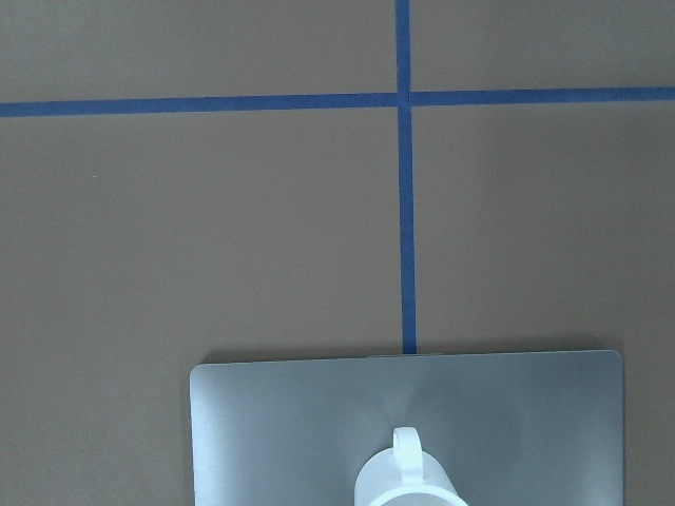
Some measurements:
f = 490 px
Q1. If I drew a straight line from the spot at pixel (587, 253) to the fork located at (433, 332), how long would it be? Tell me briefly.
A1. I don't see the fork anywhere in the frame.

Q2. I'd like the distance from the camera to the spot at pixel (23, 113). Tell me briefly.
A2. It's about 34.7 cm away.

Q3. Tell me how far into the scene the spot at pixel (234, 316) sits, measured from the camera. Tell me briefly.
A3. The camera is 35.3 cm from the spot at pixel (234, 316).

